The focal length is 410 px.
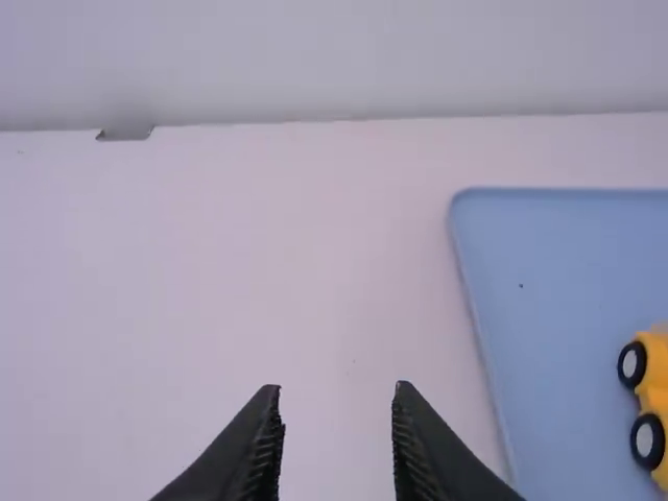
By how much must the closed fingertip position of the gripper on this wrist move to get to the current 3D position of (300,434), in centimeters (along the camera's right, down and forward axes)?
(-2.2, 7.2, 14.9)

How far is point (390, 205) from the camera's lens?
396mm

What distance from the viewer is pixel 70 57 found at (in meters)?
0.477

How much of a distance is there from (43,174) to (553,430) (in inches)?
20.75

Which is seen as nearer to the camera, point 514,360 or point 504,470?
point 504,470

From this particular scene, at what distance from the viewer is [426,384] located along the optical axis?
0.264 metres

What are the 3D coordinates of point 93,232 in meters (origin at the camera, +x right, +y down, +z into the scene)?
(-0.222, -0.021, 0.374)

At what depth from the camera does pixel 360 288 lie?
12.69 inches

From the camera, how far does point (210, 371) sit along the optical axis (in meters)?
0.274

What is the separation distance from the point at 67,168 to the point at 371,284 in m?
0.368

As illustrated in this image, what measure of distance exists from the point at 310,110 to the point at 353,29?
110 millimetres

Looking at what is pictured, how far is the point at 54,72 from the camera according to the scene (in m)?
0.488

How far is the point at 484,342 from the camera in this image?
0.929 feet

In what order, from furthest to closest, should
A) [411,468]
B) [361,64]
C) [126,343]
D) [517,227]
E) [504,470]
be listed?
1. [361,64]
2. [517,227]
3. [126,343]
4. [504,470]
5. [411,468]

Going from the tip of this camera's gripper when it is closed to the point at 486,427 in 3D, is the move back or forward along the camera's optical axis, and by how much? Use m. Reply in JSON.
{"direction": "forward", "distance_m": 0.150}

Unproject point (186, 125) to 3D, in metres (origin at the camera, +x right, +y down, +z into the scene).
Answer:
(-0.188, -0.164, 0.515)

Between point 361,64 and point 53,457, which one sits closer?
point 53,457

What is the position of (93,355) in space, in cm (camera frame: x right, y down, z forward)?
(-16.8, 7.0, 28.3)

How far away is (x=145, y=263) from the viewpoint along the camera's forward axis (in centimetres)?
34.5

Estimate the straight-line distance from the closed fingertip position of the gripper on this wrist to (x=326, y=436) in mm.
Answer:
165

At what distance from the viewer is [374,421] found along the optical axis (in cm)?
24.8

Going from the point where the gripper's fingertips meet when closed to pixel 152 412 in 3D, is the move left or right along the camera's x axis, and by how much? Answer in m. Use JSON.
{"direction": "left", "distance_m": 0.114}

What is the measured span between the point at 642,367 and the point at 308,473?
20.7 centimetres

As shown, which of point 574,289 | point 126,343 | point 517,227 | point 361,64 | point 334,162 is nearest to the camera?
point 126,343

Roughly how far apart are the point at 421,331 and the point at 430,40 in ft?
1.200

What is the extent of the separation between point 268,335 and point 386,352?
3.31 inches

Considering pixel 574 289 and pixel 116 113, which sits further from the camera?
pixel 116 113
